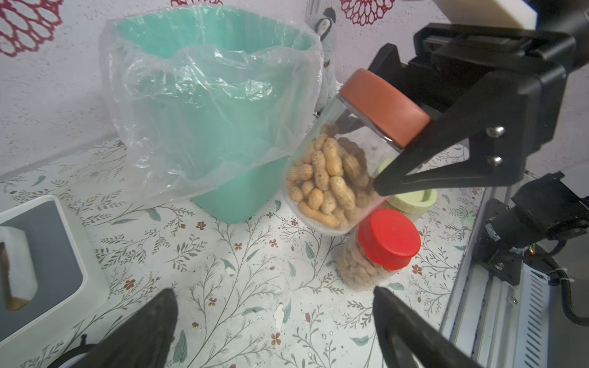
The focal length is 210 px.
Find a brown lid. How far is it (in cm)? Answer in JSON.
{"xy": [393, 113], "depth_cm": 13.0}
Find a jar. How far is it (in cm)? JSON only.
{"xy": [381, 247], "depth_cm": 25.4}
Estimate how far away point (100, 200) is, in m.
0.39
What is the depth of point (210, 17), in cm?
31.3
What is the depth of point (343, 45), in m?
0.78
